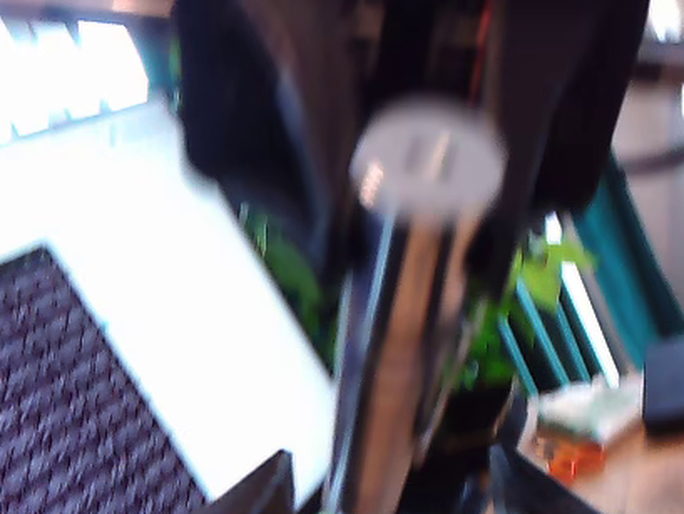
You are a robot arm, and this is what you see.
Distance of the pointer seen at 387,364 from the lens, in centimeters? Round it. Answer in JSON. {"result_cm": 11}
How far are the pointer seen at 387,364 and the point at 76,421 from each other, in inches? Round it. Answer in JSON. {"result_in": 15}
